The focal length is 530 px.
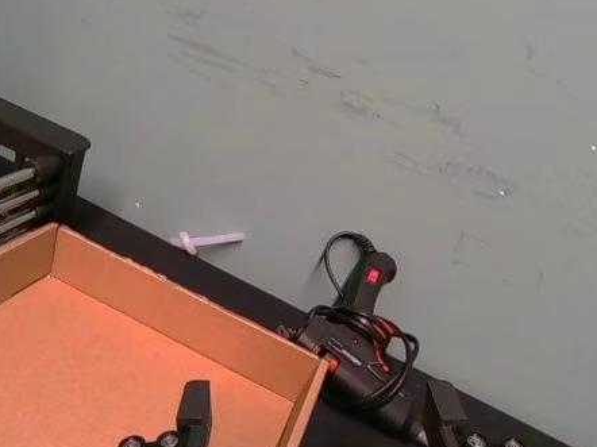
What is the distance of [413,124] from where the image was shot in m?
0.369

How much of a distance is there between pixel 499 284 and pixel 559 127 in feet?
0.383

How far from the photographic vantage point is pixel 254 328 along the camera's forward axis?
328 millimetres

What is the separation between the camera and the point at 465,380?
1.365 ft

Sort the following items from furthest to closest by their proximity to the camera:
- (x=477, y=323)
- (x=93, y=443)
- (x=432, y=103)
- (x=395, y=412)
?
(x=477, y=323)
(x=432, y=103)
(x=395, y=412)
(x=93, y=443)

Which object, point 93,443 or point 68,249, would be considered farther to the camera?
point 68,249

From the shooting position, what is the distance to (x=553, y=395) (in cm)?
39.8

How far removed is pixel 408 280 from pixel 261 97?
177 millimetres

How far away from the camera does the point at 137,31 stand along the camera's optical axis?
412 mm

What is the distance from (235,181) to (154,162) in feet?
0.243

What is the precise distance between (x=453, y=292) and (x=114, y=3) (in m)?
0.339

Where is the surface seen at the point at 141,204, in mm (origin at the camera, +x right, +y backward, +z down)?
(-136, -462, -16)

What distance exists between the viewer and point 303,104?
0.388m

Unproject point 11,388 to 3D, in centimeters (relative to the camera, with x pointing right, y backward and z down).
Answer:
(-15.0, -27.4, 8.6)

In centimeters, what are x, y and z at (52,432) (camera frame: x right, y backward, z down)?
(-12.2, -25.9, 10.4)

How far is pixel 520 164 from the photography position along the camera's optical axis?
0.356 m

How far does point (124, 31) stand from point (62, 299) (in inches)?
8.30

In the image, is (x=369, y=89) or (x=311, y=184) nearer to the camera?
(x=369, y=89)

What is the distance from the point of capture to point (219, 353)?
0.341 m

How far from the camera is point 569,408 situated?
397 mm

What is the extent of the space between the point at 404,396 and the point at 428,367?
9.2 centimetres

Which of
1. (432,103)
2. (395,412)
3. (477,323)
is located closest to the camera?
(395,412)

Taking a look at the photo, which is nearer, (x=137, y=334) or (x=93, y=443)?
(x=93, y=443)
